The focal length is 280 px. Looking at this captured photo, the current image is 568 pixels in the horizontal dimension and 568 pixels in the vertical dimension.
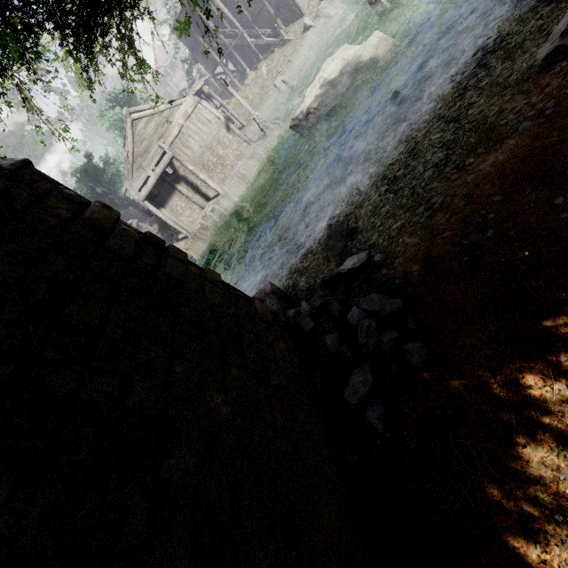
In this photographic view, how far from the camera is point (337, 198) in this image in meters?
11.6

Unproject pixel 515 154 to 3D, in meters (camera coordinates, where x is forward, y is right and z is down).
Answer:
(5.16, 4.20, -2.35)

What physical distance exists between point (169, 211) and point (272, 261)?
54.2 ft

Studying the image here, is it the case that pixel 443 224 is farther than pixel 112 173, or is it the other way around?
pixel 112 173

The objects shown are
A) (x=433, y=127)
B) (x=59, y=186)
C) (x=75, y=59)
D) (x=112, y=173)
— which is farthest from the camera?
(x=112, y=173)

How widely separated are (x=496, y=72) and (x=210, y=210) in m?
21.4

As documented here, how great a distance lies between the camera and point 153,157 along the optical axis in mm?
23391

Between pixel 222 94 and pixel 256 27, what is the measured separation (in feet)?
71.1

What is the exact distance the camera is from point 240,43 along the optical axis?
30578 mm

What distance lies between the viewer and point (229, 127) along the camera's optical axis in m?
24.7

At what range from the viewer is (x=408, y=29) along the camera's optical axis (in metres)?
15.5

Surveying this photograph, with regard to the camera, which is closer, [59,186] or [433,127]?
[59,186]

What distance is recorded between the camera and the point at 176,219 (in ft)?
85.2

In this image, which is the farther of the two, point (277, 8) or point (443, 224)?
point (277, 8)

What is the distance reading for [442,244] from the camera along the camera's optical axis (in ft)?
17.7

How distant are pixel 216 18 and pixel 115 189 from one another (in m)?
25.6

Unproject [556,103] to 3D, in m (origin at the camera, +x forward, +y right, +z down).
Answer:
(5.02, 4.83, -3.19)

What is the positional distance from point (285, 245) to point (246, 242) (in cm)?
565

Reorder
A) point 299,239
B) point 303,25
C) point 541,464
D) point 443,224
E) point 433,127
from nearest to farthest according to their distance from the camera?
point 541,464 < point 443,224 < point 433,127 < point 299,239 < point 303,25

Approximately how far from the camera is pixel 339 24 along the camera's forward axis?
23.7 meters

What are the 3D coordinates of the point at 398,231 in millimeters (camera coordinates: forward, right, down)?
(6914, 2776, -1286)

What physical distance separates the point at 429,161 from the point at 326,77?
13.6 meters

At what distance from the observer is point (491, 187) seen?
17.0 feet
